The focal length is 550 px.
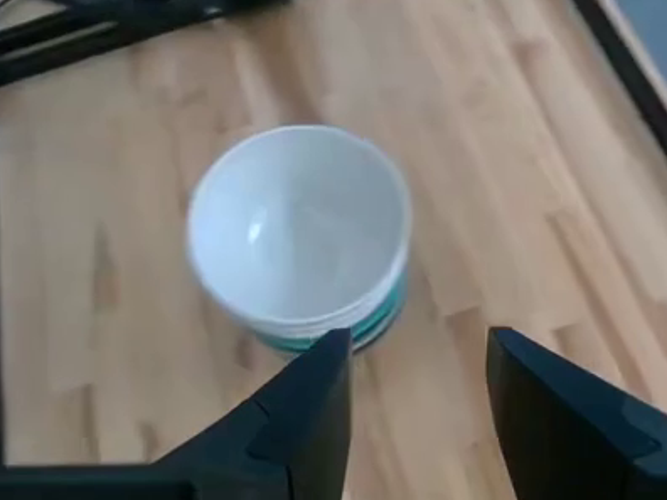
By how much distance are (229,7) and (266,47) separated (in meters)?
0.075

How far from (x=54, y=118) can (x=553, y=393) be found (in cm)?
76.7

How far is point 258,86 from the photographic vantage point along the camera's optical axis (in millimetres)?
678

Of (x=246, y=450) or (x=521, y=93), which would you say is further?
(x=521, y=93)

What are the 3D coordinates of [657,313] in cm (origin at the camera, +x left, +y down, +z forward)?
(-30.6, 6.0, 49.6)

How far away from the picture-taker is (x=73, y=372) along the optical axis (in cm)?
58.0

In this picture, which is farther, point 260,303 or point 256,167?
point 256,167

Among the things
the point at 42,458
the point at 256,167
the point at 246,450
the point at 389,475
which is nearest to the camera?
the point at 246,450

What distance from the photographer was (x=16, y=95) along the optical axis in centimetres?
74.3

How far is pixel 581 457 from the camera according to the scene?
2.60 inches

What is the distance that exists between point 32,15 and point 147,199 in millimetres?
362

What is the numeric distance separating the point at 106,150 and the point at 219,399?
1.116 ft

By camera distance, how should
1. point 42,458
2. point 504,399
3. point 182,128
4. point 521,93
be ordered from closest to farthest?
point 504,399, point 42,458, point 521,93, point 182,128

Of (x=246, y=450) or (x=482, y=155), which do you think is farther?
(x=482, y=155)

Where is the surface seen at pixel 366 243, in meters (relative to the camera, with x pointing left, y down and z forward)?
(-0.025, -0.005, 0.401)

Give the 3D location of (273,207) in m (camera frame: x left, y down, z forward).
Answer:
(0.047, -0.034, 0.447)

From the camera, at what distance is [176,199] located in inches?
25.07

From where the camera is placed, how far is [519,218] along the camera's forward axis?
55.6 centimetres

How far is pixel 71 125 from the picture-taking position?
0.706 m

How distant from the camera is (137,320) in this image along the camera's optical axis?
1.932 feet

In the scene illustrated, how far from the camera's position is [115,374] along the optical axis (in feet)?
1.875

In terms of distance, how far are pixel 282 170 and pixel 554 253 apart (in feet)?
0.946

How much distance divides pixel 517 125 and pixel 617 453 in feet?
1.925
